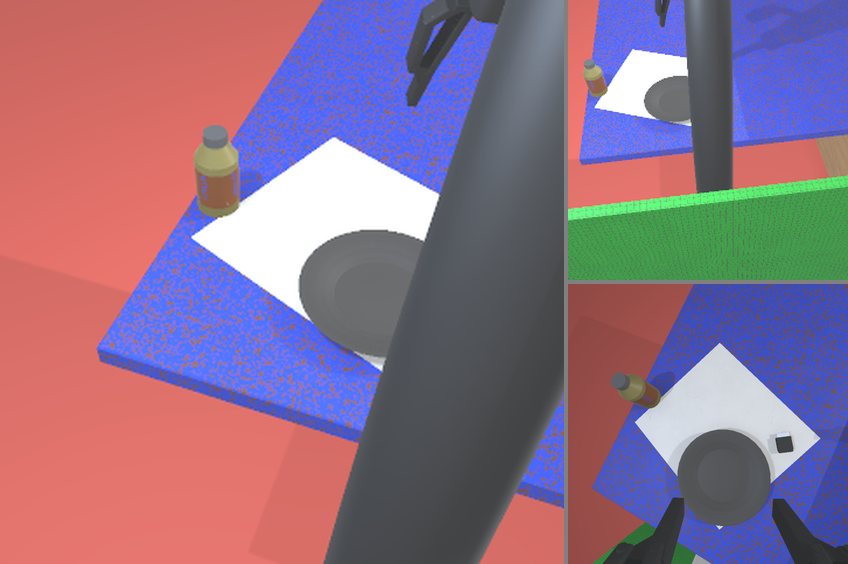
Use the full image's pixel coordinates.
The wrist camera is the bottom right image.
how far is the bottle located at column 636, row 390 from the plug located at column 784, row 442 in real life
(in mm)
About 315mm
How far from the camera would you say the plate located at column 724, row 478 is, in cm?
About 36.8cm
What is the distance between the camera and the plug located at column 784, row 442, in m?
About 0.346m
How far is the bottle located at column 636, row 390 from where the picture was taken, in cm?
About 34.4cm
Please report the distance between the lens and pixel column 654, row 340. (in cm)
About 153.7cm
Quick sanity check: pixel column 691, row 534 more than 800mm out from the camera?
No
